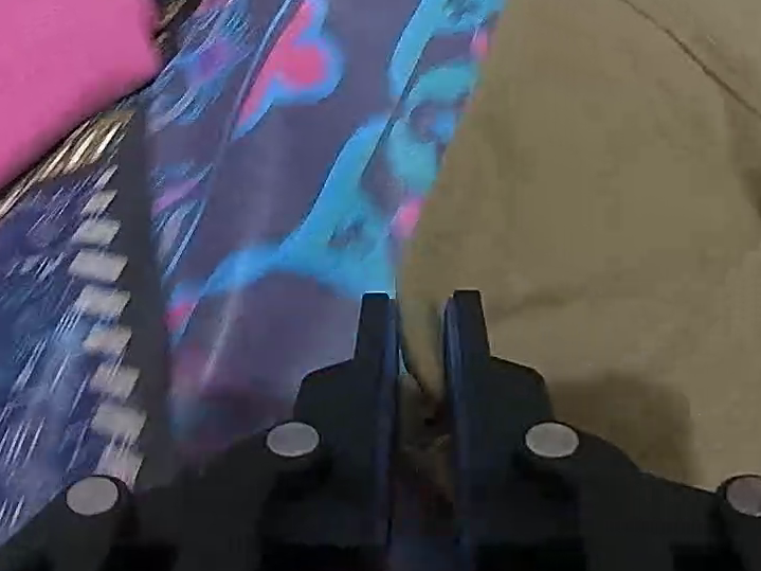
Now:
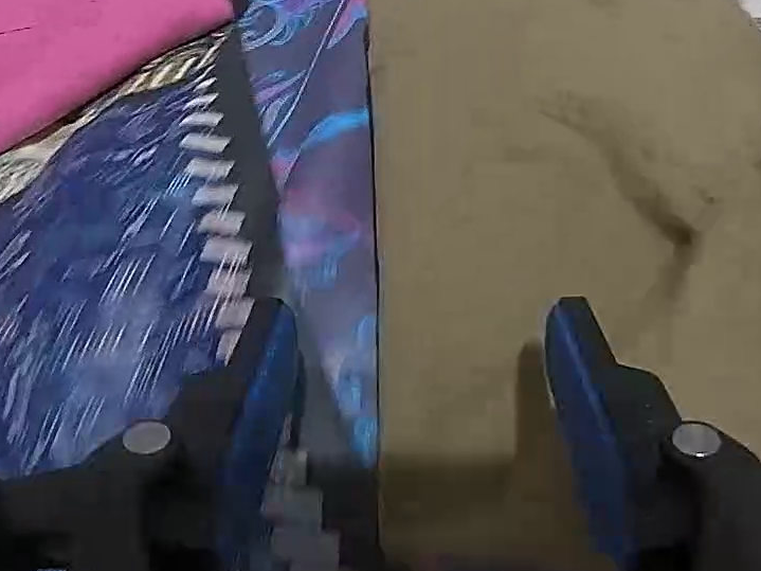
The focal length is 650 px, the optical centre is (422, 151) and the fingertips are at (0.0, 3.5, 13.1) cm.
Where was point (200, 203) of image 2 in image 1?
[92, 351]
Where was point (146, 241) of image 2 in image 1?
[36, 395]
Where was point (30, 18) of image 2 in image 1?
out of view
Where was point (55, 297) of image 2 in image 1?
out of view
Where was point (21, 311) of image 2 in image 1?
out of view
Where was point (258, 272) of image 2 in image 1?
[153, 463]
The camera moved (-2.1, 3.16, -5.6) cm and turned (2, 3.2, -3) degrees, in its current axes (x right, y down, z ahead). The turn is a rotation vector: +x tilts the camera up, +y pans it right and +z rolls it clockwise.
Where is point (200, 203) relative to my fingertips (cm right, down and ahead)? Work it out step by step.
Same point in image 1: (92, 351)
Lens distortion: too large to triangulate
Depth by eye ≈ 17.9 cm
Right of the camera ≈ -6.4 cm
Down from the camera ≈ 1.5 cm
Offset = (right, down, depth) - fingertips = (-6.4, 1.5, 17.9) - (0.0, 3.5, 13.1) = (-6.4, -2.0, 4.8) cm
Between the fingers? no
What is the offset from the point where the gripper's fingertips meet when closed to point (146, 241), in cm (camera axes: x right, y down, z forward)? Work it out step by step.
Same point in image 1: (36, 395)
Lens distortion: too large to triangulate
Depth by eye ≈ 17.6 cm
Right of the camera ≈ -8.0 cm
Down from the camera ≈ 2.6 cm
Offset = (right, down, depth) - fingertips = (-8.0, 2.6, 17.6) - (0.0, 3.5, 13.1) = (-8.0, -0.9, 4.5) cm
Between the fingers? no
